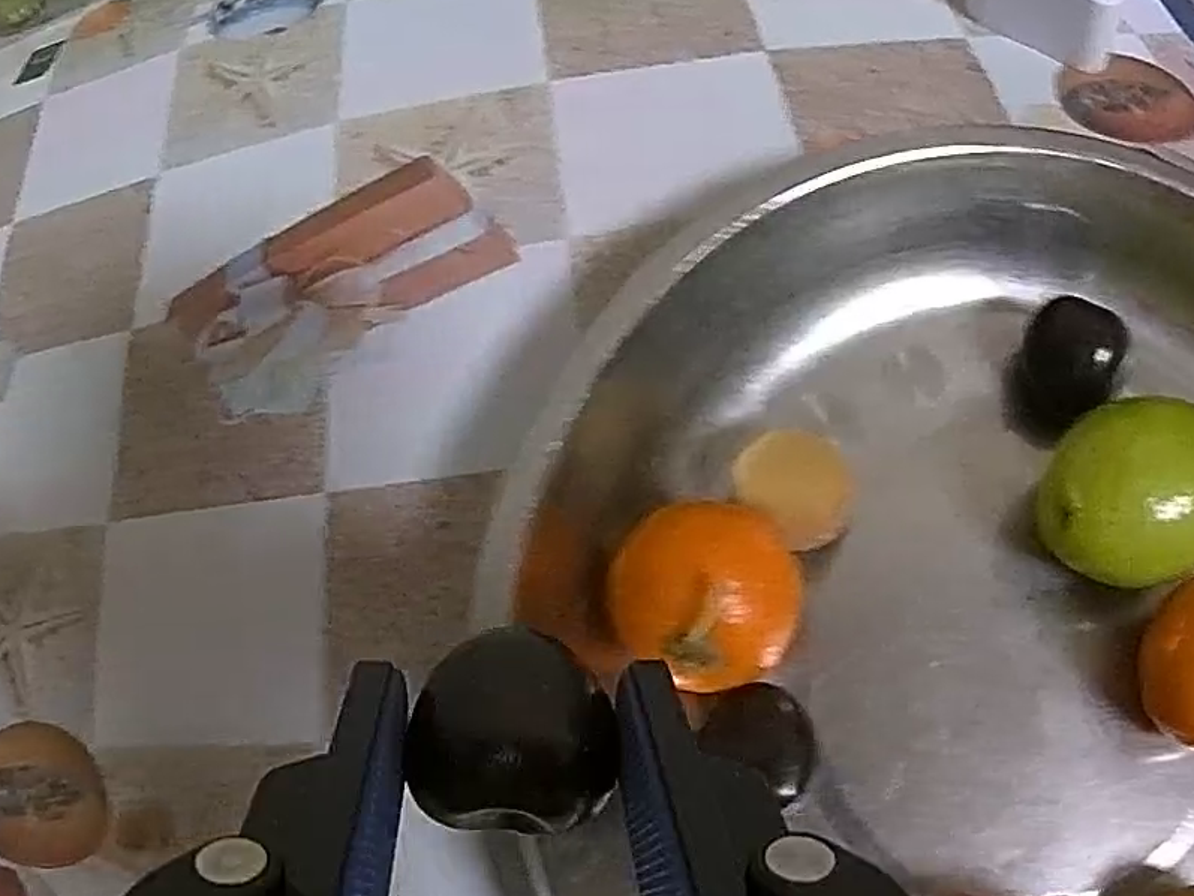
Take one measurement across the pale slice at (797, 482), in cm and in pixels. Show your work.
Physical span ≈ 2.6 cm
Opposite edges: (752, 440), (845, 527)
Apparent span = √((845 − 752)² + (527 − 440)²) = 127 px
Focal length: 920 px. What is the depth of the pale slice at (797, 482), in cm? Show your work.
Distance from the camera = focal length × physical span ÷ apparent span = 920 × 2.6 ÷ 127 = 18.8 cm
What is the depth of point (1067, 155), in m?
0.177
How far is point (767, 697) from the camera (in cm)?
16.6
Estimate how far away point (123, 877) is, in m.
0.195
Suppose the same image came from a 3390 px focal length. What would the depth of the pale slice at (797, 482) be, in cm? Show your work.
Distance from the camera = focal length × physical span ÷ apparent span = 3390 × 2.6 ÷ 127 = 69.4 cm
